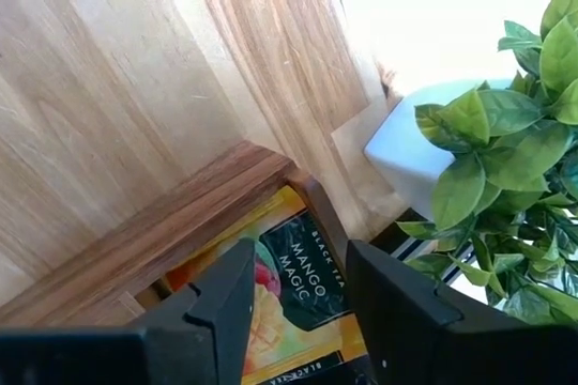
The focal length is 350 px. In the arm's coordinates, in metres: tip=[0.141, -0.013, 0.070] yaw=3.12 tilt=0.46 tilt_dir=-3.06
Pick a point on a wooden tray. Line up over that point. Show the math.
Wooden tray: at (198, 229)
Spot straight below the gripper: (258, 213)
Offset right in the picture ~ -0.024 m
Offset up in the picture ~ -0.004 m
Picture right, in the arm's axes = (cos(yaw), sin(yaw)) = (cos(3.12), sin(3.12)) = (-1.000, 0.022)
Picture up, in the arm's axes = (-sin(yaw), cos(yaw)) = (-0.022, -1.000)
Move = offset right * picture right + offset up * picture up = -0.024 * (-1.000, 0.022) + (-0.004) * (-0.022, -1.000) = (0.024, 0.003) m
New position = tip + move = (0.141, -0.013) + (0.024, 0.003) = (0.165, -0.010) m
Length of the move = sqrt(0.024**2 + 0.003**2) = 0.024 m
Lined up before the move (within 0.02 m)? 0.024 >= 0.02, so no
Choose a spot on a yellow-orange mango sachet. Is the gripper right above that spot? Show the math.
Yellow-orange mango sachet: at (294, 294)
Spot straight below the gripper: (258, 213)
Offset right in the picture ~ 0.010 m
Offset up in the picture ~ -0.033 m
Picture right, in the arm's axes = (cos(yaw), sin(yaw)) = (cos(3.12), sin(3.12)) = (-1.000, 0.022)
Picture up, in the arm's axes = (-sin(yaw), cos(yaw)) = (-0.022, -1.000)
Move = offset right * picture right + offset up * picture up = 0.010 * (-1.000, 0.022) + (-0.033) * (-0.022, -1.000) = (-0.009, 0.033) m
New position = tip + move = (0.141, -0.013) + (-0.009, 0.033) = (0.132, 0.020) m
Length of the move = sqrt((-0.009)**2 + 0.033**2) = 0.034 m
Lined up (within 0.02 m)? 0.034 >= 0.02, so no
